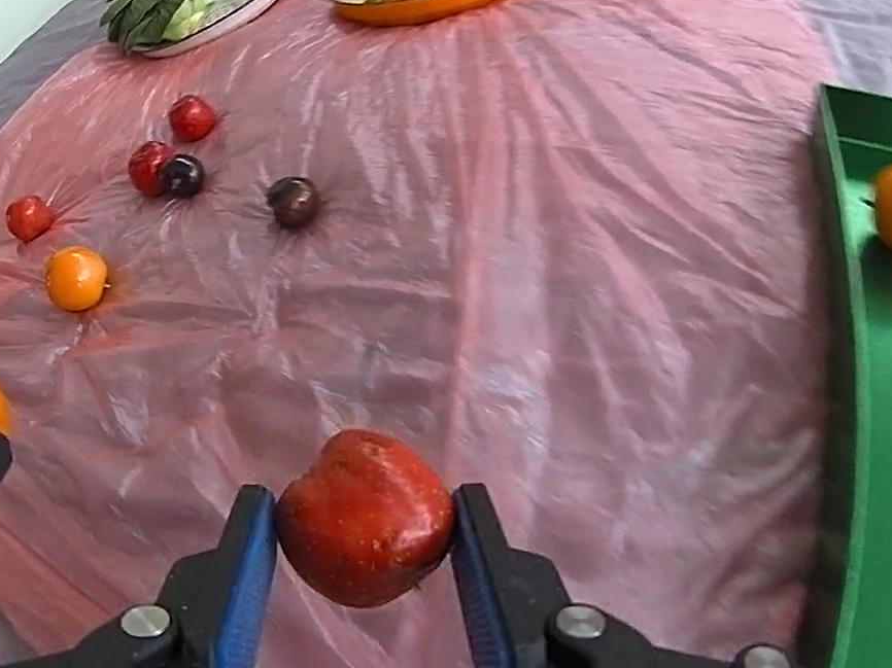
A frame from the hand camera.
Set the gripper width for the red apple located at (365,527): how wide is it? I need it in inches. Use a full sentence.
To grasp the red apple located at (365,527), the gripper must open about 1.2 in.
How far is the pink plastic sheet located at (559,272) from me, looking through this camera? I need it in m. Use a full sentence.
From where the picture was taken, the pink plastic sheet located at (559,272) is about 0.244 m away.
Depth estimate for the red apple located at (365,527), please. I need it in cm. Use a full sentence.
In camera coordinates, the red apple located at (365,527) has a depth of 10.4 cm.
